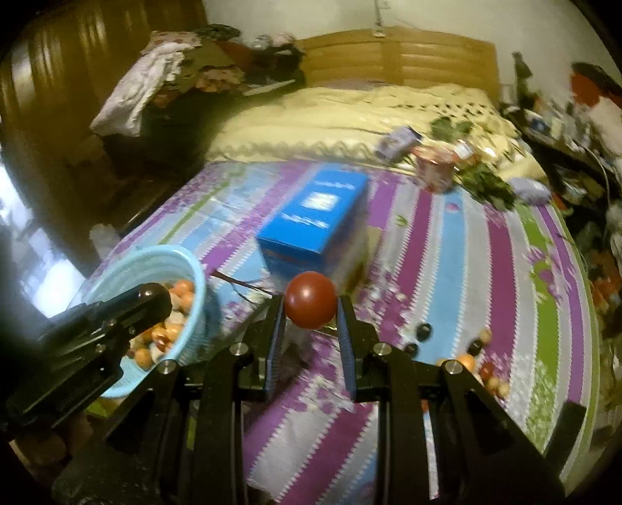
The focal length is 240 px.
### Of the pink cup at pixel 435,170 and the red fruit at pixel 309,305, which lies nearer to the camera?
The red fruit

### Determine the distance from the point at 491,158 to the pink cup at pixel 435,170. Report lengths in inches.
10.0 in

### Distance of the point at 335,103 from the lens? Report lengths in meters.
1.083 m

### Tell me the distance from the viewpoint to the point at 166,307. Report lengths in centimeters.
14.3 cm

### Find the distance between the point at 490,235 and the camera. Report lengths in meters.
0.425 m

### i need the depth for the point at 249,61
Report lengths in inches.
49.3 in

